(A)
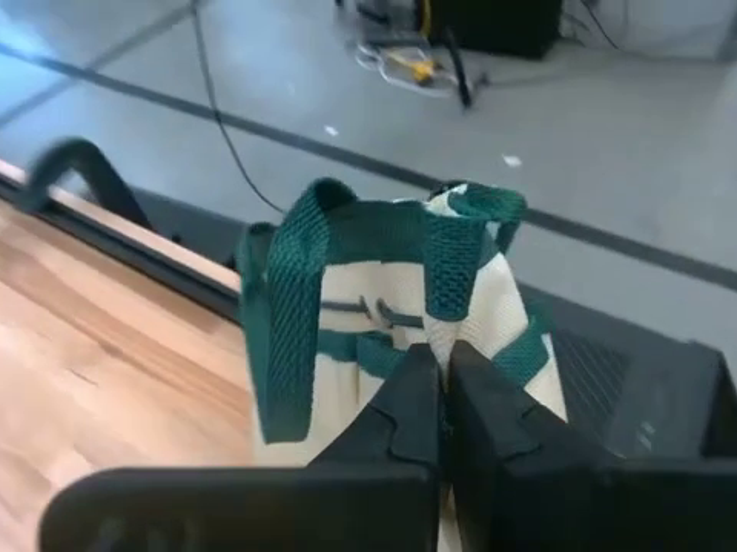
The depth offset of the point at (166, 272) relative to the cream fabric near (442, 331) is 31.6 centimetres.
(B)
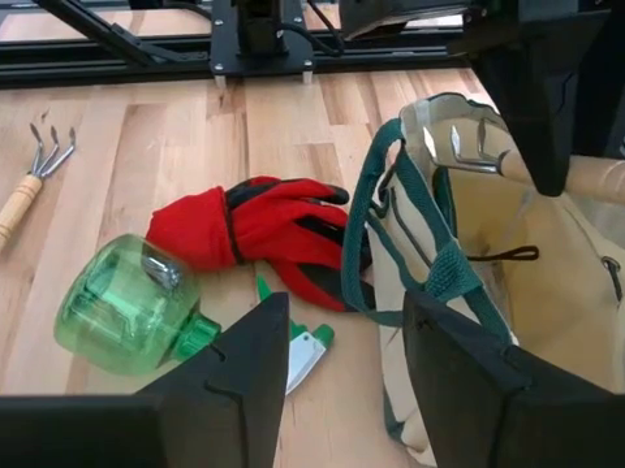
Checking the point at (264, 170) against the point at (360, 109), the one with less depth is the point at (264, 170).
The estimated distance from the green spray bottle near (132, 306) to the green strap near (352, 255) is 14.1 centimetres.
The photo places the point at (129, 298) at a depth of 26.2 centimetres.
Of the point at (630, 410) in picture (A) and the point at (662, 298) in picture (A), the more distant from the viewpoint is the point at (662, 298) in picture (A).
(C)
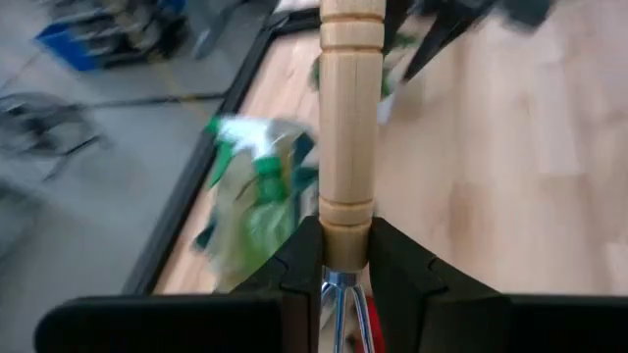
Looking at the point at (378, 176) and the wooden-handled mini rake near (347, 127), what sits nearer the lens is the wooden-handled mini rake near (347, 127).
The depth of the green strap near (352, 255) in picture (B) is 26.9 centimetres.
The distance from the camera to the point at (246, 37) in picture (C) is 259.0 centimetres.
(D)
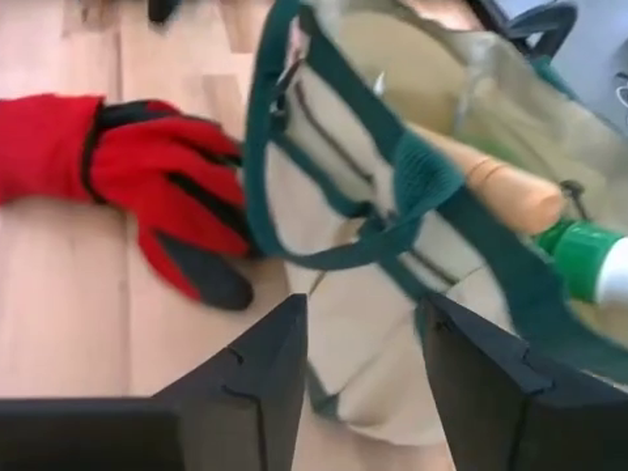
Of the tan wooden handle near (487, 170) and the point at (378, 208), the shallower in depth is the tan wooden handle near (487, 170).
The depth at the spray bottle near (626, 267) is 13.9 centimetres.
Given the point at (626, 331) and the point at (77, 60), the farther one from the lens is the point at (77, 60).
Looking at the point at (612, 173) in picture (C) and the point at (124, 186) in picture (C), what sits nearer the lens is the point at (612, 173) in picture (C).
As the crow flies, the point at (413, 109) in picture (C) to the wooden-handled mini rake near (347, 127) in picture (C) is 43.1 centimetres.
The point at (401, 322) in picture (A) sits 12.3 centimetres from the camera.
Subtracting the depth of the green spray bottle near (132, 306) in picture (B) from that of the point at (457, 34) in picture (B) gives 32.7 centimetres.
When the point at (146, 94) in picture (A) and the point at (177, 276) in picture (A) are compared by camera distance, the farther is the point at (146, 94) in picture (A).
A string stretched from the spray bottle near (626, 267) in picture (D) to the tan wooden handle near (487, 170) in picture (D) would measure 5.9 centimetres.
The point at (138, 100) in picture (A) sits 234.1 centimetres from the camera.
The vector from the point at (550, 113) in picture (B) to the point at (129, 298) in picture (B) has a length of 24.5 centimetres.
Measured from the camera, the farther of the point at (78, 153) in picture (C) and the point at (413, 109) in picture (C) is the point at (78, 153) in picture (C).
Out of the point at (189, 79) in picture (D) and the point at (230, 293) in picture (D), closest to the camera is the point at (230, 293) in picture (D).
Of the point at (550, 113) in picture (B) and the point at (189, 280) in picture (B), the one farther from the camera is the point at (189, 280) in picture (B).
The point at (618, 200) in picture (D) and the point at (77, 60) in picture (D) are 38.8 centimetres apart.
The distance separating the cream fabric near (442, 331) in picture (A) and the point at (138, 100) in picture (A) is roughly 261.3 centimetres.
